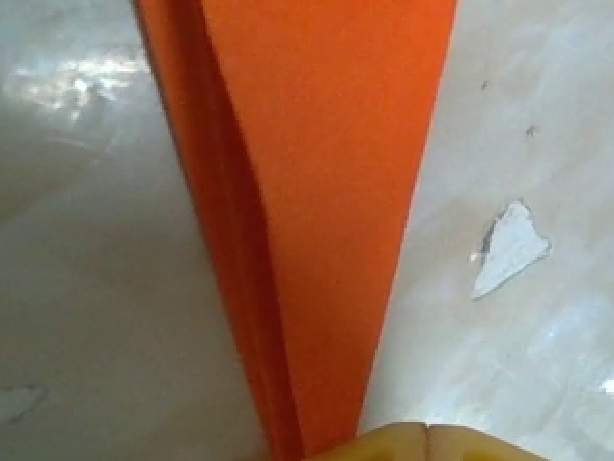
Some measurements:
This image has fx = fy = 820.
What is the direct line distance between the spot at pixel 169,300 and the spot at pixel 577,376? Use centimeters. about 9.2 cm
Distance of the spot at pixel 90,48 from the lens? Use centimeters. about 5.4 cm
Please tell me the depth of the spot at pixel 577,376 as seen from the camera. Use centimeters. about 13.8 cm
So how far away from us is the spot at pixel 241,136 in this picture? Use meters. about 0.064 m
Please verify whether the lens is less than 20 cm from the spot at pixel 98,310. yep
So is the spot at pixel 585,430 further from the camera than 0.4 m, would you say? nope
